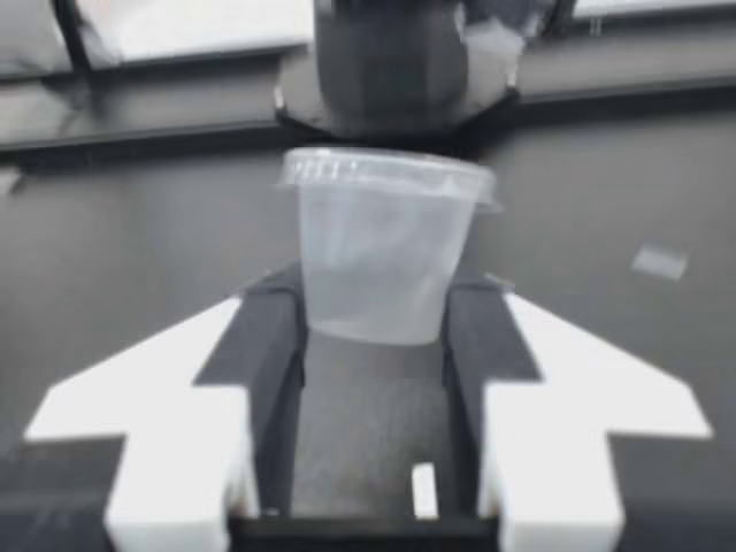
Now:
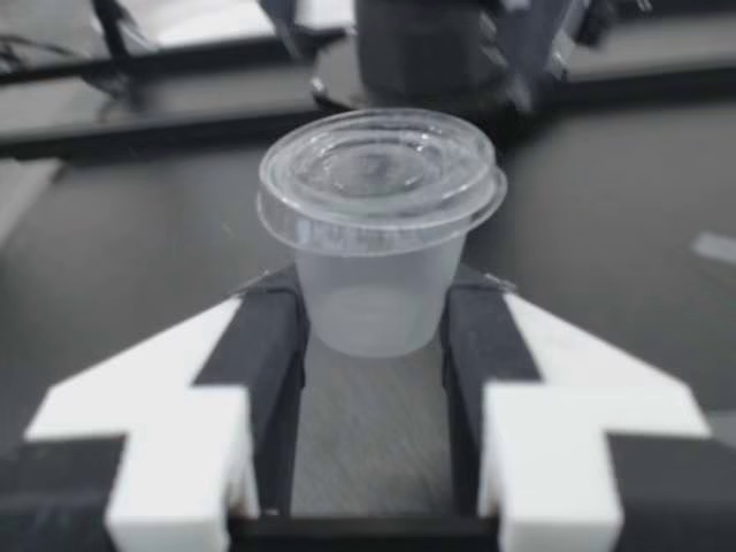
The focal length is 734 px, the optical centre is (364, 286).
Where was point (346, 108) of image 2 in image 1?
[309, 127]
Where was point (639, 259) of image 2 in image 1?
[585, 271]
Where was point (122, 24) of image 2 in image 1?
[84, 37]
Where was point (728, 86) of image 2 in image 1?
[670, 108]
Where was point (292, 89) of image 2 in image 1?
[252, 103]
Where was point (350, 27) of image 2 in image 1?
[310, 44]
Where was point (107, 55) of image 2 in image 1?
[69, 68]
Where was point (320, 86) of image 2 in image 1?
[280, 103]
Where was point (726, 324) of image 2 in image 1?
[663, 333]
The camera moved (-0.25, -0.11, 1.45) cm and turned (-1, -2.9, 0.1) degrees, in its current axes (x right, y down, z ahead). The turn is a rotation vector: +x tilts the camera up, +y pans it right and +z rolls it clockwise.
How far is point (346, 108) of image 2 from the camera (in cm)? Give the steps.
In image 1: (309, 127)
Lens distortion: small
Without the rotation = (309, 127) rotated by (1, 2.9, -0.1) degrees = (346, 114)
Parallax in y = 114 - 108 = 6 px, too small to triangulate
Depth by eye: about 56.7 cm
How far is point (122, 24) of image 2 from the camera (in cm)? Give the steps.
In image 1: (84, 37)
Lens distortion: small
Without the rotation = (84, 37) rotated by (1, 2.9, -0.1) degrees = (124, 28)
Parallax in y = 28 - 24 = 4 px, too small to triangulate
Depth by eye: about 75.4 cm
